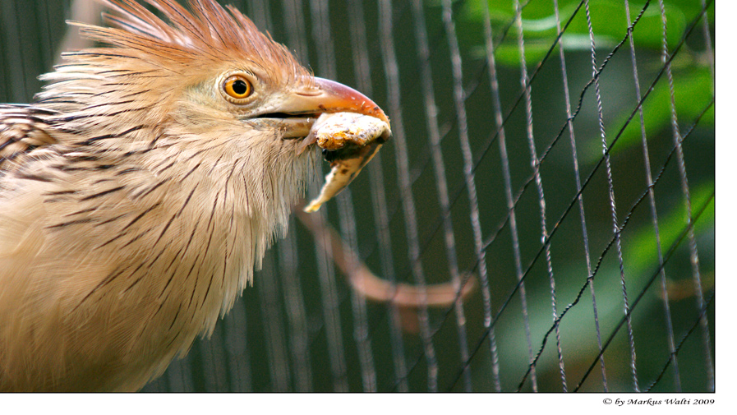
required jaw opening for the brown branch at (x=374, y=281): 0.9 centimetres
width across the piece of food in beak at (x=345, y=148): 1.5 centimetres
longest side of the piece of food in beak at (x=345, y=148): 2.6 centimetres
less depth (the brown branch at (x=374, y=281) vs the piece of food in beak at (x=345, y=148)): the piece of food in beak
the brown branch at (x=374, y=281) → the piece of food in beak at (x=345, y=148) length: 17.4 centimetres
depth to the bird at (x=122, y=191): 23.7 centimetres
